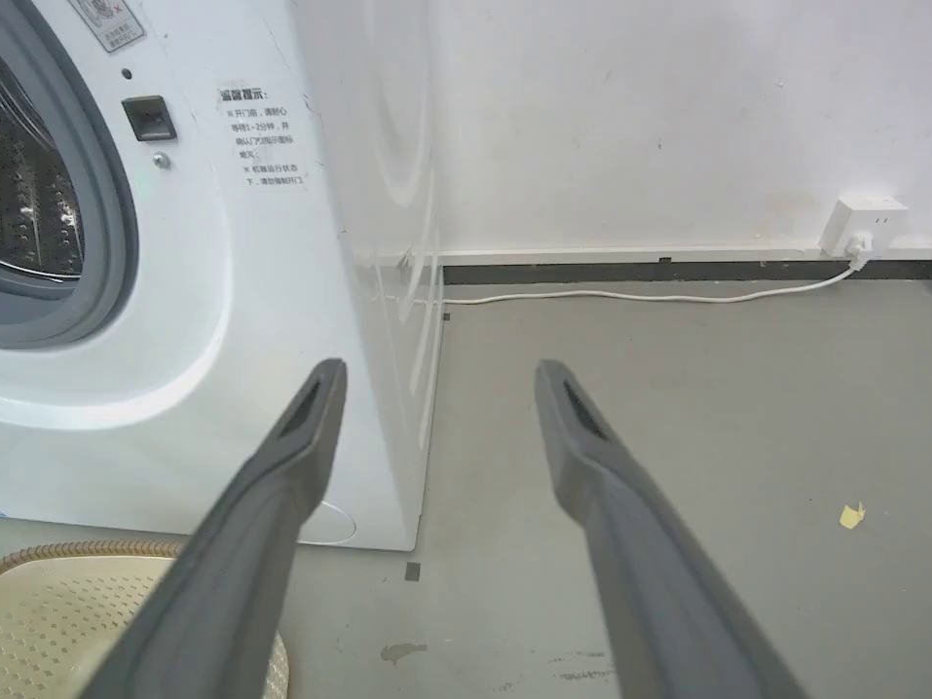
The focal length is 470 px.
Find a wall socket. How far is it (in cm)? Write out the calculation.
Pixel: (865, 215)
Edge pixels: (826, 226), (904, 226)
Span in pixels = 904 - 826 = 78 px
Real span ≈ 11.8 cm
Depth = focal length × real span / span in pixels = 470 × 11.8 / 78 = 71.1 cm
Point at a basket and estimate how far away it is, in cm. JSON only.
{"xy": [38, 614], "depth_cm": 45.2}
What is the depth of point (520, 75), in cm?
67.7
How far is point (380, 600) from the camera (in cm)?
51.8
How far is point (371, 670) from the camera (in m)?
0.468
